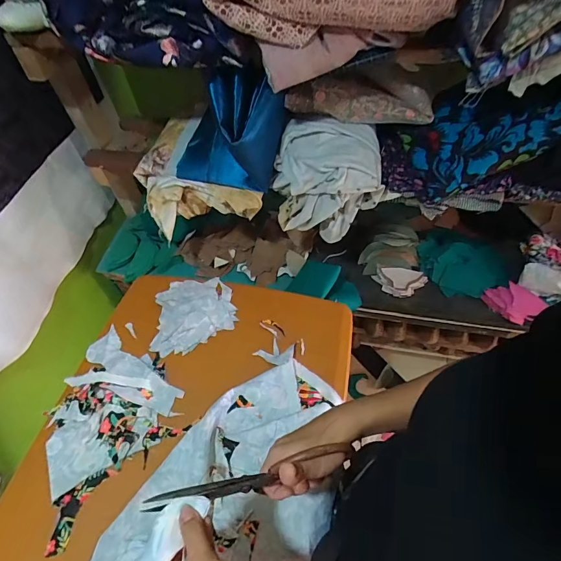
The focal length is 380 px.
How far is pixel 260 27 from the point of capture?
50.3 cm

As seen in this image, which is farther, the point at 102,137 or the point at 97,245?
the point at 97,245

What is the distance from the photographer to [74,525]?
55.4 centimetres

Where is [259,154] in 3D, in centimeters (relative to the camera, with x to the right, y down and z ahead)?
(-3.6, -21.4, 65.2)

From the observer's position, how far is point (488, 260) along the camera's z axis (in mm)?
872

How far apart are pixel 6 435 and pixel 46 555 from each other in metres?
0.469

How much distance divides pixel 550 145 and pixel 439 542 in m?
0.576

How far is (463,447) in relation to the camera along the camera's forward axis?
43.1cm

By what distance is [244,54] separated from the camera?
0.555 metres

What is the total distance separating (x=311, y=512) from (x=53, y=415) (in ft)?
1.534

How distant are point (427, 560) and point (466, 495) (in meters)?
0.077

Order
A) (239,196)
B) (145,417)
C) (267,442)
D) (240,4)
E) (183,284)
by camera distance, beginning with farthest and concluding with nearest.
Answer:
(183,284) → (239,196) → (145,417) → (267,442) → (240,4)

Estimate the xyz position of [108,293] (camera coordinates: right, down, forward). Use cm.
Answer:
(-51.2, 3.8, 114.0)

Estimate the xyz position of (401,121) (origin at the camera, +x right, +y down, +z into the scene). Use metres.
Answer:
(0.208, -0.274, 0.660)

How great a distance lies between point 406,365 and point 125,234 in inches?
40.78

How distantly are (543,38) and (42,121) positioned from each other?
902 mm

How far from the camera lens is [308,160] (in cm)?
65.4

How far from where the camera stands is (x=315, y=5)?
0.474 meters

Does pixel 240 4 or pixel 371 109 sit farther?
pixel 371 109

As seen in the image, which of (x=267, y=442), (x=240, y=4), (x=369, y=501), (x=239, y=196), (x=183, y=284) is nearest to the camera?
(x=369, y=501)

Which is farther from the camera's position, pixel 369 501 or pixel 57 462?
pixel 57 462

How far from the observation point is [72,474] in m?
0.590

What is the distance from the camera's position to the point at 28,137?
816 mm
